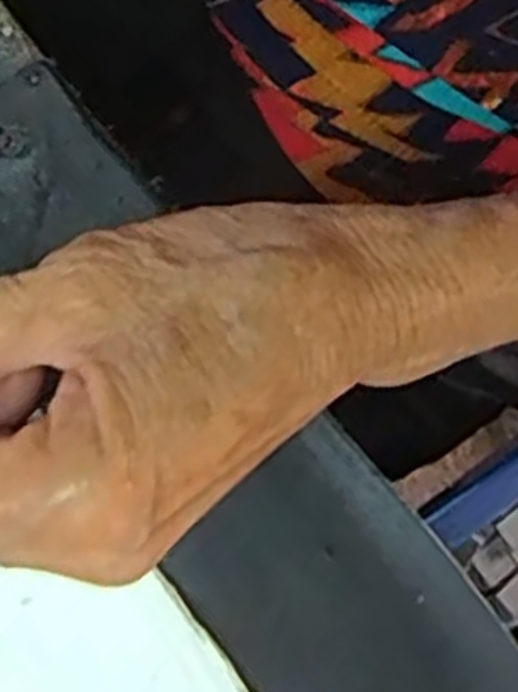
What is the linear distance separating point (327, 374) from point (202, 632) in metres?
0.077

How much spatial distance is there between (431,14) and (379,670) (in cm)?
15.8

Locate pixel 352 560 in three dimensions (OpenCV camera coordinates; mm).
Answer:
(21, 48, 244)

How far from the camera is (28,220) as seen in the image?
24.1 centimetres

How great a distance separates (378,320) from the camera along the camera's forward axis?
0.642ft

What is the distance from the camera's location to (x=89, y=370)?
0.589 ft

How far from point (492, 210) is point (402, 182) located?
5.04 inches

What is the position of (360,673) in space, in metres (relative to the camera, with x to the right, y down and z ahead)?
(0.022, 0.071, 0.243)

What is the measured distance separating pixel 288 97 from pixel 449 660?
17.6cm

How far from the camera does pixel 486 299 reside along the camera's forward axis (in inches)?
7.99

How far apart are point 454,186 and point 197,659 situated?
165mm

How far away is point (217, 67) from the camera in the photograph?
36.8 cm

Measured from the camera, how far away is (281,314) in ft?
0.604

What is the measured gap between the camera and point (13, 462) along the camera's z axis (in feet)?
0.569

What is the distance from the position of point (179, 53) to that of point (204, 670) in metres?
0.224

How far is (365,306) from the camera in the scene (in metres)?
0.193

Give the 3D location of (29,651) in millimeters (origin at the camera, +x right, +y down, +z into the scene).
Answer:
(-54, 70, 248)

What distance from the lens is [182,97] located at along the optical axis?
14.59 inches
